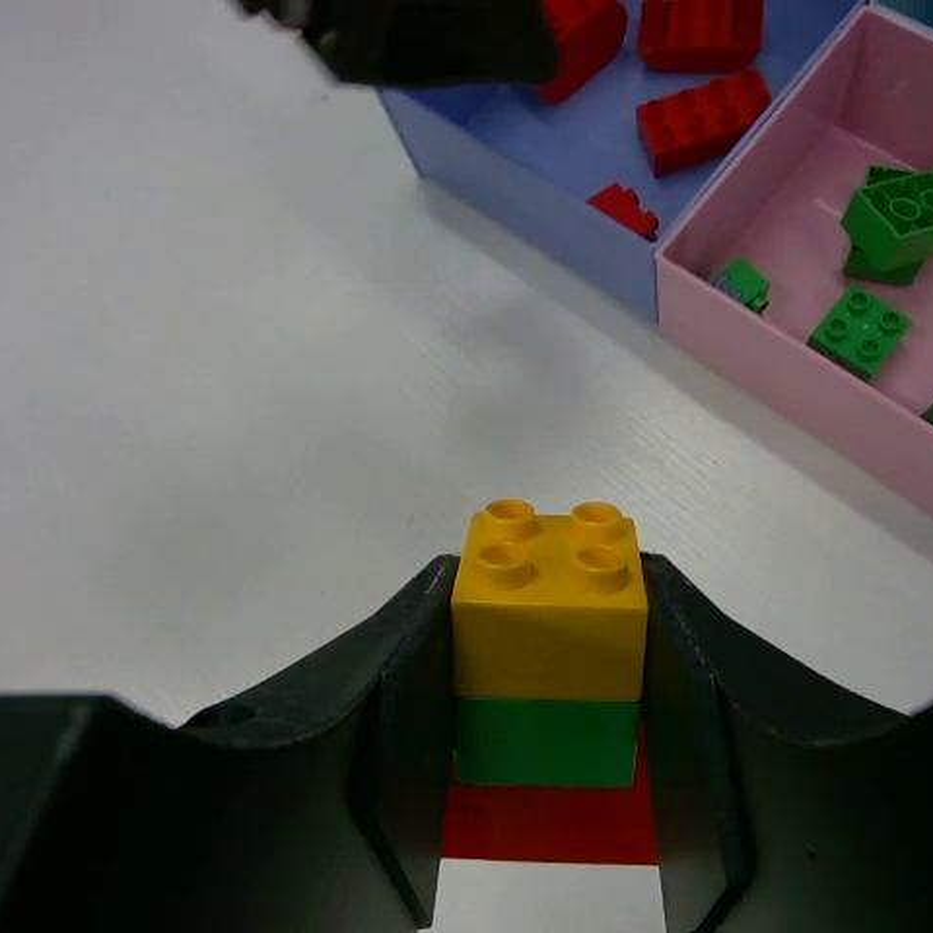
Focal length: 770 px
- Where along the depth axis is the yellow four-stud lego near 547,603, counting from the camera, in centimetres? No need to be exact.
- The depth of the yellow four-stud lego near 547,603 is 12 centimetres.
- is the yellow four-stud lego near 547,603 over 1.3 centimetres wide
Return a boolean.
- True
